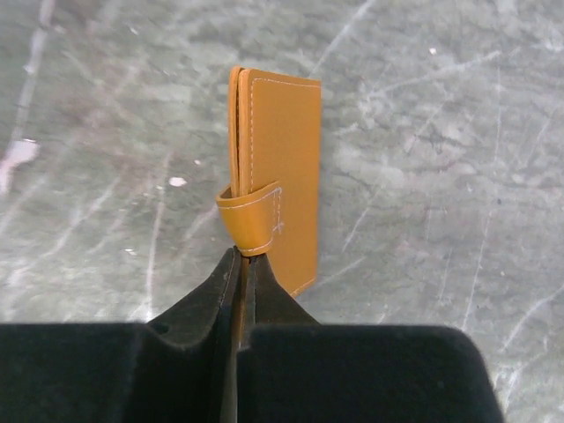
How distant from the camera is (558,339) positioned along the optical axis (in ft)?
0.920

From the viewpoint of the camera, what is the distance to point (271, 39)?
21.3 cm

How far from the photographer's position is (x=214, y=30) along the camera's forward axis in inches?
8.10

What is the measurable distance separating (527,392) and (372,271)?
0.153 metres

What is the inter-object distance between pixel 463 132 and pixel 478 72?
38 millimetres

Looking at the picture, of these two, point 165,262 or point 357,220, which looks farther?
point 357,220

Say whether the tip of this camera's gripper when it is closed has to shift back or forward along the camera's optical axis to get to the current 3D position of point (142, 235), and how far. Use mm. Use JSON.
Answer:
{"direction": "forward", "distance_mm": 59}

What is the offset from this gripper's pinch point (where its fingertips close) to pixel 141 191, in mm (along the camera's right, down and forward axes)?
(-63, -29, 56)

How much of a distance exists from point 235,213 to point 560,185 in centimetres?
24.6

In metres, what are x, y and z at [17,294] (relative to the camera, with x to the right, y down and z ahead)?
(-0.142, 0.045, 0.195)

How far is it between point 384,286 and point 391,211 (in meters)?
0.048

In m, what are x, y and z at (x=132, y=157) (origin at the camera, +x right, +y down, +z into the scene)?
(-0.081, -0.029, 0.202)

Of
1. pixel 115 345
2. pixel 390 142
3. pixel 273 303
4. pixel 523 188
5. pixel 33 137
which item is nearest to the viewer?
pixel 115 345

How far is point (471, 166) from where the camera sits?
25.0cm

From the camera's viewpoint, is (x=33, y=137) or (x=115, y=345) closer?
(x=115, y=345)

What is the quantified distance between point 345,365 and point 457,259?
0.249 meters

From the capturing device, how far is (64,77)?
0.625 ft

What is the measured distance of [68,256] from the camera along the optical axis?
20.0 centimetres

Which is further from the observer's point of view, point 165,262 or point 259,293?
point 165,262

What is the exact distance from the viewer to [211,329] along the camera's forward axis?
7.2 centimetres

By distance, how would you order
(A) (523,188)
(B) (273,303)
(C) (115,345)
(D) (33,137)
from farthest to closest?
(A) (523,188)
(D) (33,137)
(B) (273,303)
(C) (115,345)

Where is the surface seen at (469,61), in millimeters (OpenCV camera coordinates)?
(116, -94, 243)

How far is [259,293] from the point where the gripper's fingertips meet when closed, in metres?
0.052

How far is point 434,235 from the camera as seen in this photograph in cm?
24.9

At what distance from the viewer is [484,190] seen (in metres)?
0.254

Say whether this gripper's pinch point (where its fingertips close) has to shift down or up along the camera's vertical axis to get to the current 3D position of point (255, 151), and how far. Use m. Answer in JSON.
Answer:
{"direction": "up", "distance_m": 0.039}

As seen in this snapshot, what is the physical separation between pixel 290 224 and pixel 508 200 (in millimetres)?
178
